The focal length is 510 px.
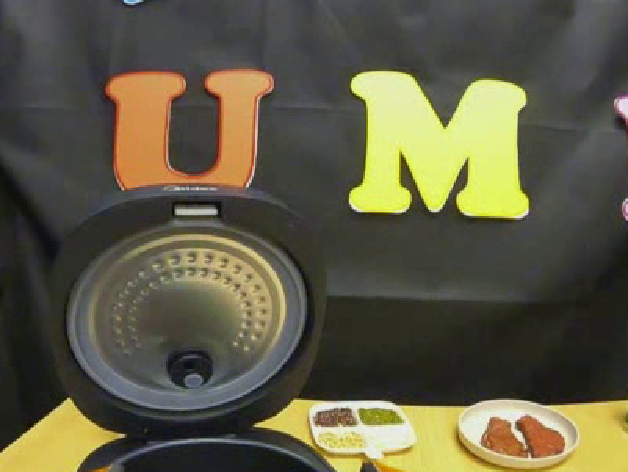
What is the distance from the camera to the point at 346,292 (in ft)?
2.79

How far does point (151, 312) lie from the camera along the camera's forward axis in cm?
36.9

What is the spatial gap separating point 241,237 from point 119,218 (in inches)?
3.49

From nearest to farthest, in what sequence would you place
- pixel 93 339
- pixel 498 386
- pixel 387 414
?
pixel 93 339
pixel 387 414
pixel 498 386

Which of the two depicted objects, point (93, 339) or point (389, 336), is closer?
point (93, 339)

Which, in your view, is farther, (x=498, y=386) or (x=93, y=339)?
(x=498, y=386)

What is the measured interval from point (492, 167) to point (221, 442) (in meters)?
0.68

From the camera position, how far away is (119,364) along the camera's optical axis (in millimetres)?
370

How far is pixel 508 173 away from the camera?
0.83 m

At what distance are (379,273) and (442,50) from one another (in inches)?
18.13

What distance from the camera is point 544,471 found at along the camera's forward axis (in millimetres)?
536

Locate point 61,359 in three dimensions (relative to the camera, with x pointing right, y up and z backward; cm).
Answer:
(-19.6, -10.9, -34.4)

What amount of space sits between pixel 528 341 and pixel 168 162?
0.75m

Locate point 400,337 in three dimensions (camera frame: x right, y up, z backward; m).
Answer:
(0.154, -0.201, -0.857)

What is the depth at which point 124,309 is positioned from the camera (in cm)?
36.0

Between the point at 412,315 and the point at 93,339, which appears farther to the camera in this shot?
the point at 412,315

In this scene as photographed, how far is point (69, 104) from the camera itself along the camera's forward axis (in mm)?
810

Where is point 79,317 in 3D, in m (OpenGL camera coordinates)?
(-0.177, -0.069, -0.344)

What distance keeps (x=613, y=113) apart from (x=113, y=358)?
36.57 inches

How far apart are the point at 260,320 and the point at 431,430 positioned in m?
0.43

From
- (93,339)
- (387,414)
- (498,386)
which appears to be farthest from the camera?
(498,386)

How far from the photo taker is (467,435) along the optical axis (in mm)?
637

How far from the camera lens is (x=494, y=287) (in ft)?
2.78
